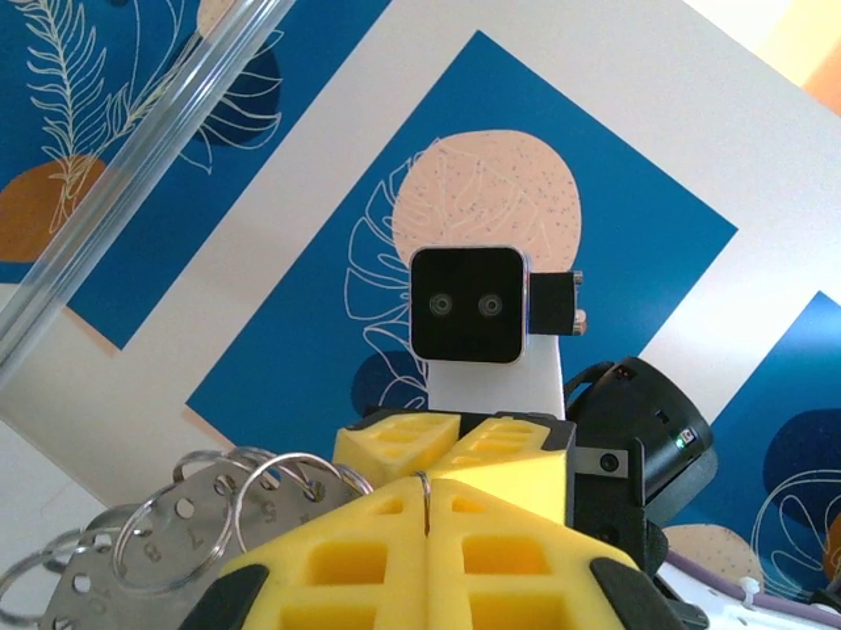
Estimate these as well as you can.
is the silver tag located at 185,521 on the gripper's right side No.
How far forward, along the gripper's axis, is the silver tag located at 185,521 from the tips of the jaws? About 17 mm.
